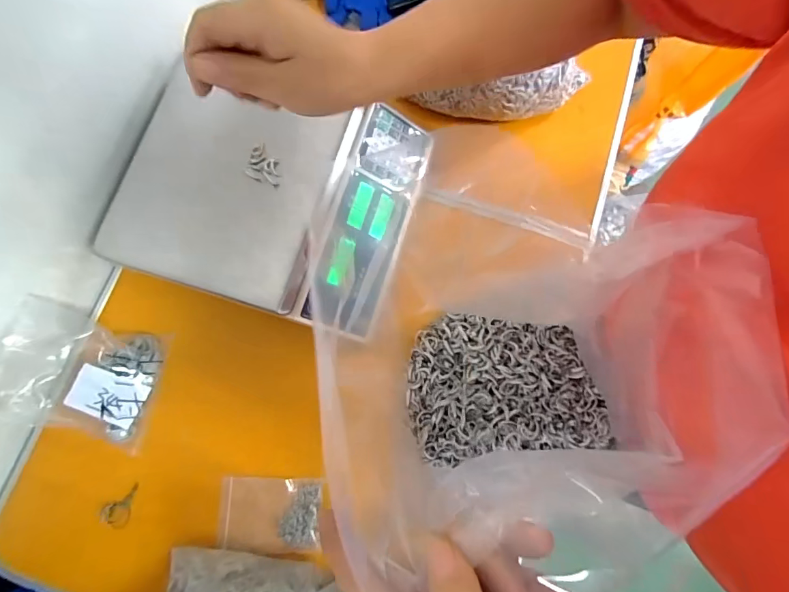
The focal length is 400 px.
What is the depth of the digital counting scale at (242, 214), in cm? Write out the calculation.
Endpoints: (134, 147), (404, 231)
Physical size ~ 33.7 cm
Size in the image = sqrt((404 - 134)**2 + (231 - 147)**2) = 283 px
Distance from the camera = focal length * physical size / size in the image = 400 * 33.7 / 283 = 47.6 cm
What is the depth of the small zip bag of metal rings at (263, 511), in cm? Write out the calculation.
Endpoints: (218, 515), (318, 515)
Physical size ~ 11.6 cm
Size in the image = 318 - 218 = 100 px
Distance from the camera = focal length * physical size / size in the image = 400 * 11.6 / 100 = 46.4 cm
